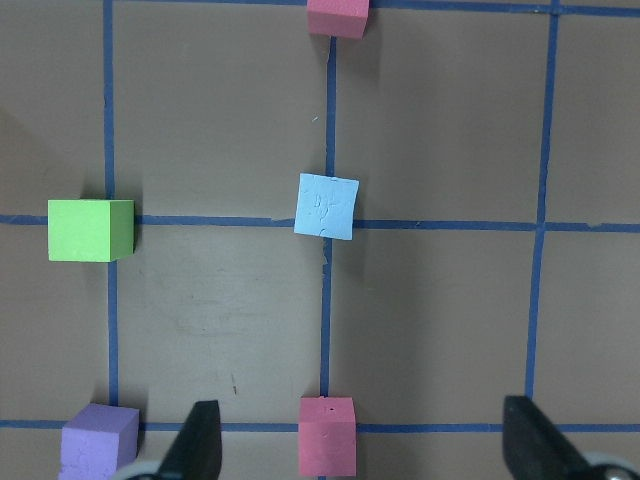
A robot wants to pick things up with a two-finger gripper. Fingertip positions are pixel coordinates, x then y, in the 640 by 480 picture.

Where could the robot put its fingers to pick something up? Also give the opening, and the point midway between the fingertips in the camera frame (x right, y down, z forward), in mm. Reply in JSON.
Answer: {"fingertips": [[288, 202], [361, 210]], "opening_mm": 78, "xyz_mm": [2, -37, 489]}

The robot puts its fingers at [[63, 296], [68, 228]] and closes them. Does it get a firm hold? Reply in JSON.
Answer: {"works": false, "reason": "finger_hits_object"}

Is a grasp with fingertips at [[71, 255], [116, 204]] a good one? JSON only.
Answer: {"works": false, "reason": "too_narrow"}

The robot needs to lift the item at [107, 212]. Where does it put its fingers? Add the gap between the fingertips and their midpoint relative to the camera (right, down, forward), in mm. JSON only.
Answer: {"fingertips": [[93, 264], [95, 195]], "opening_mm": 72, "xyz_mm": [-238, -12, 483]}

